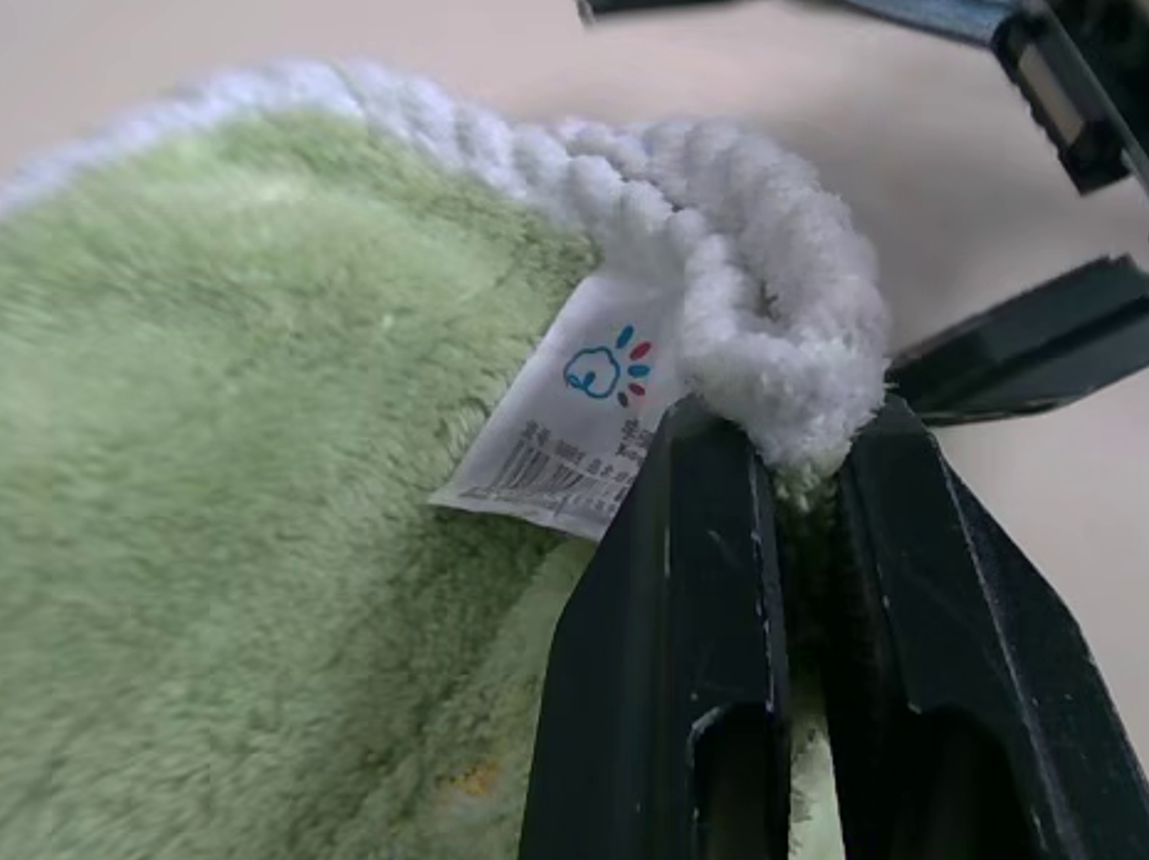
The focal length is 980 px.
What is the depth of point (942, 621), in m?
0.063
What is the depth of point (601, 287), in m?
0.125
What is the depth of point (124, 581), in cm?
9.7
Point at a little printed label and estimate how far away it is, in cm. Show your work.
Position in the image: (574, 416)
Endpoints: (517, 517), (665, 298)
Apparent span = sqrt((665 - 517)^2 + (517 - 298)^2) = 264 px
Actual span ≈ 3.2 cm
Distance from the camera = focal length * actual span / apparent span = 980 * 3.2 / 264 = 11.9 cm
